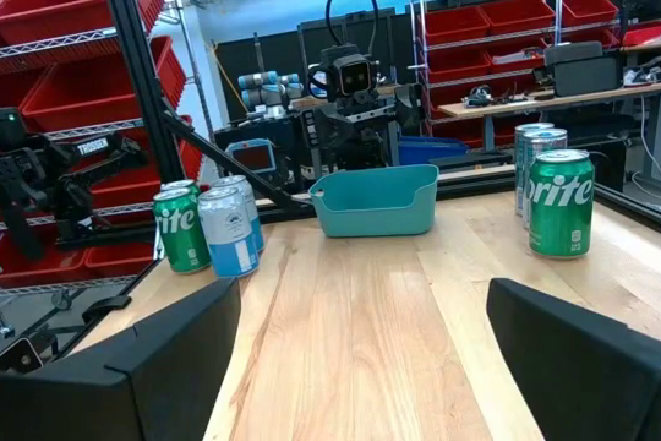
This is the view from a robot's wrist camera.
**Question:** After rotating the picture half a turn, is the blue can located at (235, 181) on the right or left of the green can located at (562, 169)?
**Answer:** right

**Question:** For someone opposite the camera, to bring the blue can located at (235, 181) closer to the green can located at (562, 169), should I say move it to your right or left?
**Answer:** left

